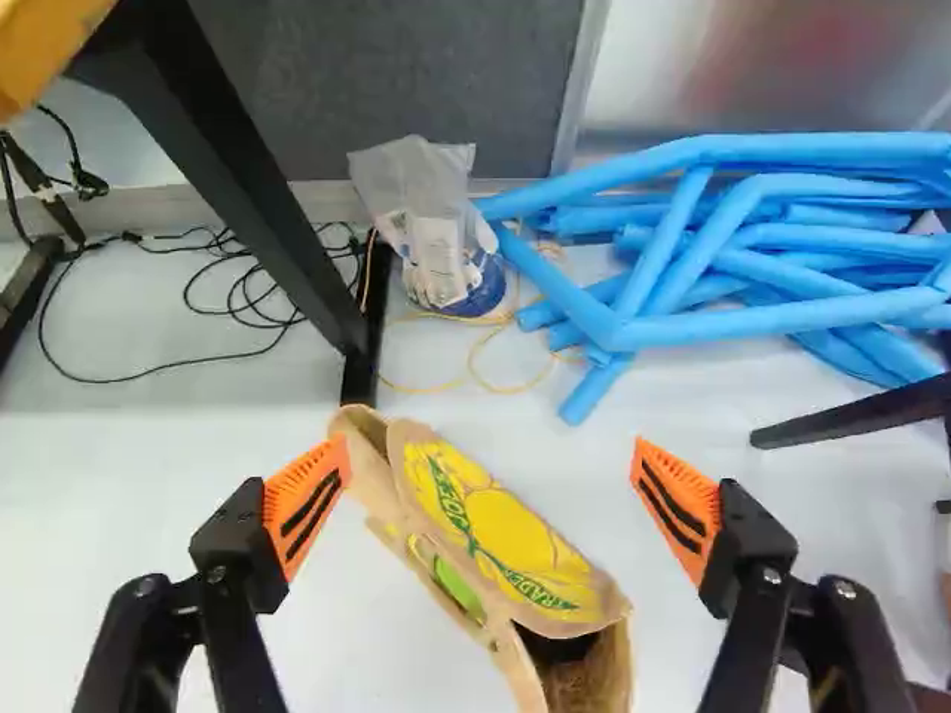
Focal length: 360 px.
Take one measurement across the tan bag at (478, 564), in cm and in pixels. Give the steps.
Real size ≈ 22.9 cm
Edge pixels: (437, 599), (536, 517)
Apparent size = √((536 - 437)² + (599 - 517)²) = 129 px
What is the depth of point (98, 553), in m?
0.656
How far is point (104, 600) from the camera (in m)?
0.626
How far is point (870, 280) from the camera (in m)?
0.828
